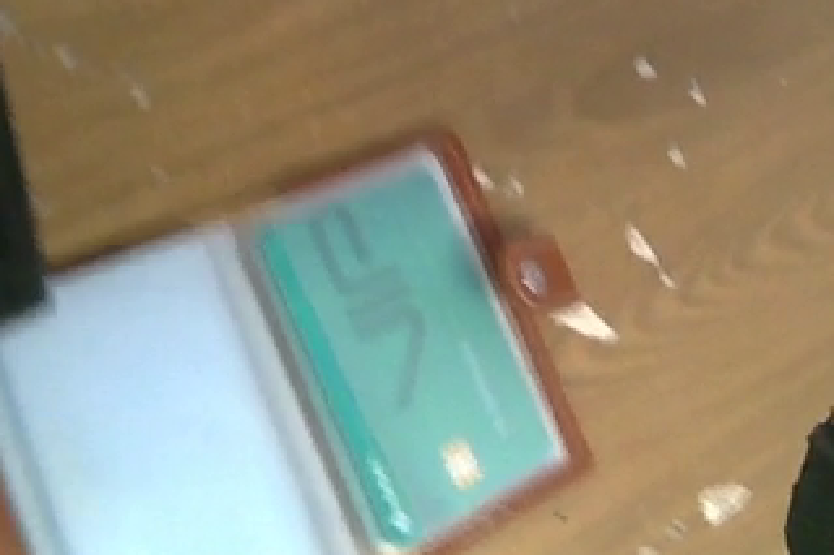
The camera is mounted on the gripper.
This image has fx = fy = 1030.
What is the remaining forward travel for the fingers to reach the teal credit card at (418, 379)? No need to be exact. About 14 cm
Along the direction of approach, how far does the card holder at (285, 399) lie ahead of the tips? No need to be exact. About 13 cm
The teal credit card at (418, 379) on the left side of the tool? No
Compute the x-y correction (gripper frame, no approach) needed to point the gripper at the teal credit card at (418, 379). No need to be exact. 1 cm right, 10 cm down
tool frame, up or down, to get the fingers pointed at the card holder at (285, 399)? Down
